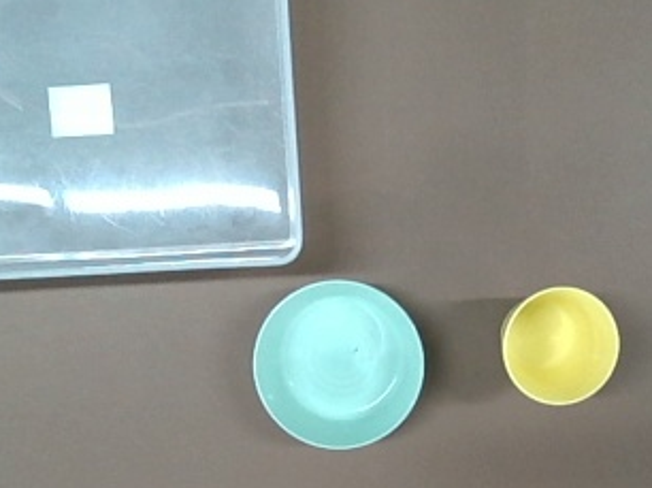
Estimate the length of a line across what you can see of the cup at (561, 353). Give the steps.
Actual size ≈ 8.0 cm
Edge pixels: (561, 286), (561, 405)
Apparent size = 405 − 286 = 119 px
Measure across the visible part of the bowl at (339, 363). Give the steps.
Actual size ≈ 12.2 cm
Edge pixels: (254, 364), (425, 364)
Apparent size = 425 − 254 = 171 px
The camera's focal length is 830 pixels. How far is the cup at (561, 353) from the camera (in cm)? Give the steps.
Depth = focal length × actual size / apparent size = 830 × 8.0 / 119 = 55.8 cm
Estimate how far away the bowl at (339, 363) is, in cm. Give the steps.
Depth = focal length × actual size / apparent size = 830 × 12.2 / 171 = 59.2 cm
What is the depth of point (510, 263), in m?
0.611
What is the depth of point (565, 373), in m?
0.577
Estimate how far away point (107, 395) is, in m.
0.617
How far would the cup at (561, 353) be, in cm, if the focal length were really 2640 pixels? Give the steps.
Depth = focal length × actual size / apparent size = 2640 × 8.0 / 119 = 177.5 cm
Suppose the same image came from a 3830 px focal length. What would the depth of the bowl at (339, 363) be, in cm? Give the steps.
Depth = focal length × actual size / apparent size = 3830 × 12.2 / 171 = 273.3 cm
